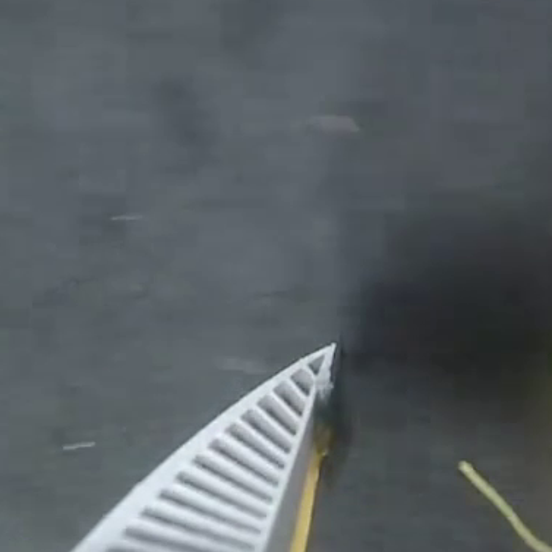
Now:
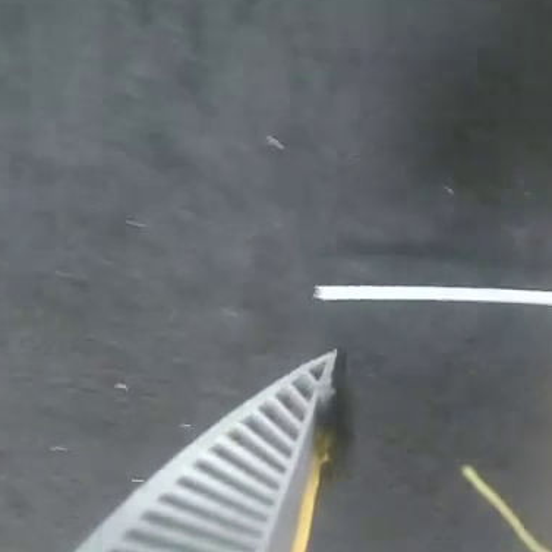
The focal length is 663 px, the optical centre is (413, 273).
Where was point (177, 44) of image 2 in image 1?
out of view
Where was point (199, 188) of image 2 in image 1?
[220, 174]
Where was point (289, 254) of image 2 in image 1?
[322, 285]
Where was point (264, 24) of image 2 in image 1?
out of view
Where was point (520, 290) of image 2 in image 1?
out of view
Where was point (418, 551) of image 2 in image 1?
out of view
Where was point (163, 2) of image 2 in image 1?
out of view
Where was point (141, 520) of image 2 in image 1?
on the gripper
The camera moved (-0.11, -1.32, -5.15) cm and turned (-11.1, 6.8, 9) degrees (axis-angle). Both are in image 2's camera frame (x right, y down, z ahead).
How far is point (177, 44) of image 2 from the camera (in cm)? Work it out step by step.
Match in image 1: out of view, so can't triangulate
Depth ≈ 14.6 cm
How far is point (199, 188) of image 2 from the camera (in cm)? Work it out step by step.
Match in image 1: (220, 174)
Lens distortion: small
Without the rotation = (220, 174) rotated by (11.1, -6.8, -9) degrees = (95, 71)
Parallax in y = 71 − 188 = -117 px
Pixels from centre = 71 − 273 = -202 px
Depth = (focal length × move down − pixels from centre × move ahead) / parallax = (663 × (-1.32) − (-202) × (-5.15)) / (-117) = (-875.16 − 1040.3) / (-117) = -1915.46 / (-117) = 16.4 cm
